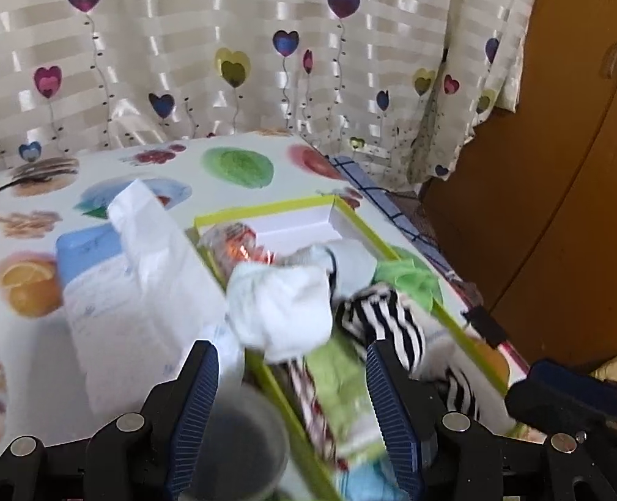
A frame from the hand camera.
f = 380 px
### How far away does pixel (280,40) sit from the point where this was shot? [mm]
539 millimetres.

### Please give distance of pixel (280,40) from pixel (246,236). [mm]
approx 404 millimetres

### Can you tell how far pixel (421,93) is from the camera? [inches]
Looks like 33.0 inches.

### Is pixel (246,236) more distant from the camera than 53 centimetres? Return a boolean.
False

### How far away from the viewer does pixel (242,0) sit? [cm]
Roughly 49.7 centimetres.

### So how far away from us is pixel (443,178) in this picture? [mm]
It's roughly 967 millimetres from the lens.

